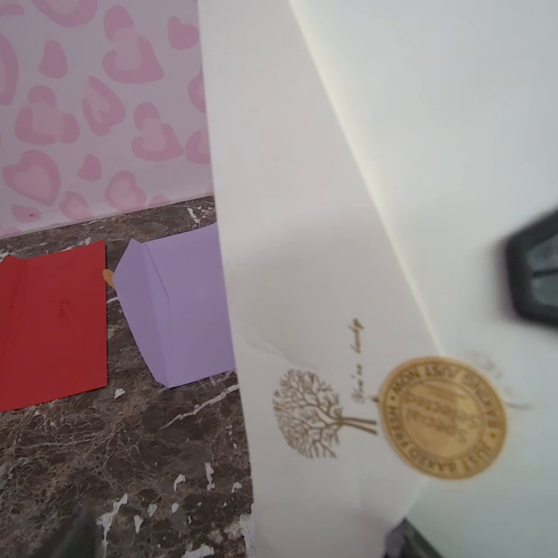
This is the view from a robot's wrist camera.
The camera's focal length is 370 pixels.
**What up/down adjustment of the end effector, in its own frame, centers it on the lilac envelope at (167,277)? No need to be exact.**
down 7 centimeters

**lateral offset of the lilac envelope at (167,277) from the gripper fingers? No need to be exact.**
left 8 centimeters

